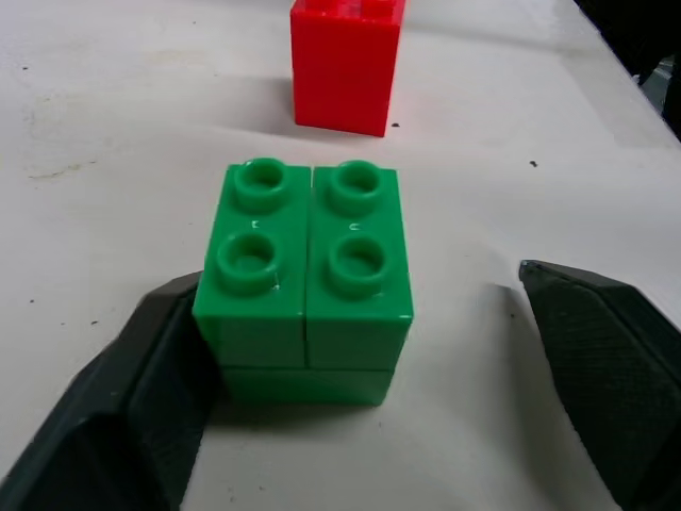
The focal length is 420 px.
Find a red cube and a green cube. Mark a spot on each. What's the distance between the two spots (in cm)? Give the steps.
Red cube: pixel (344, 39), depth ≈ 11.7 cm
Green cube: pixel (249, 303), depth ≈ 6.5 cm
Offset across the image ≈ 7.0 cm
Depth offset = 11.7 - 6.5 = 5.2 cm
Total distance = √(offset across the image² + depth offset²) = √(7.0² + 5.2²) = 8.7 cm
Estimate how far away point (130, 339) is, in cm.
6.6
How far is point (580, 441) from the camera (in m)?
0.076
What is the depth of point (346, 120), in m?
0.139
